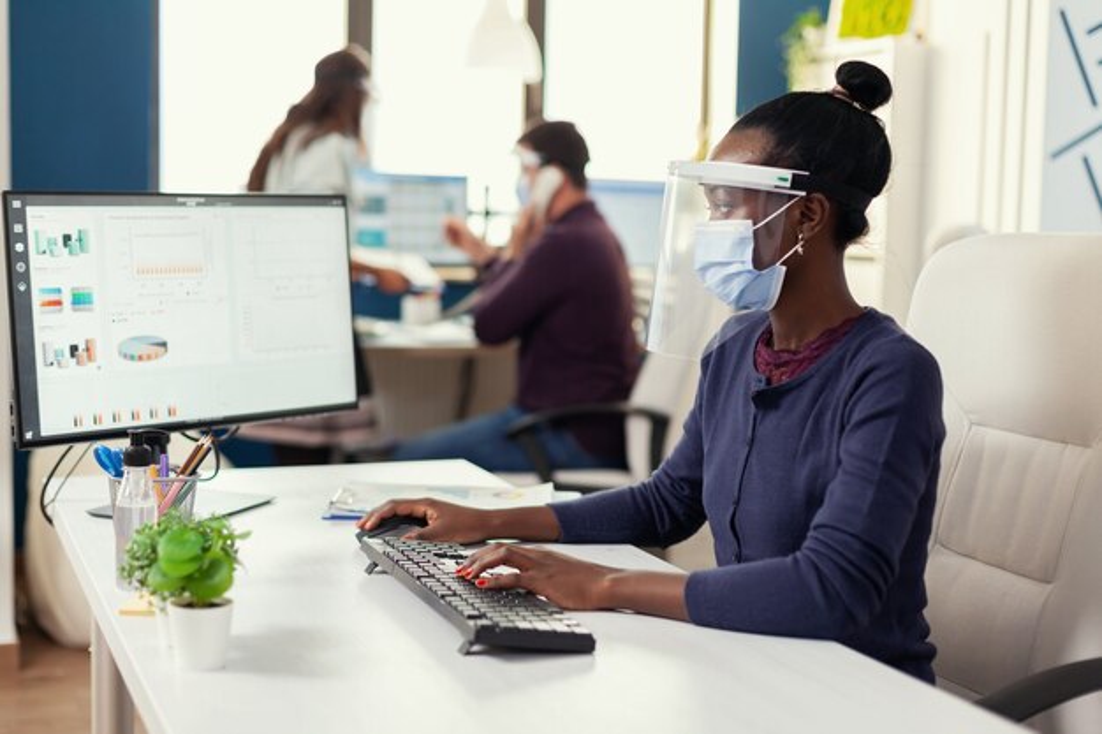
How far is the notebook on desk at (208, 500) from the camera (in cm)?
193.8
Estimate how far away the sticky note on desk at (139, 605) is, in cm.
139.8
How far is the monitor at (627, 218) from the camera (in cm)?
527.3
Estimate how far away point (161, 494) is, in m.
1.537
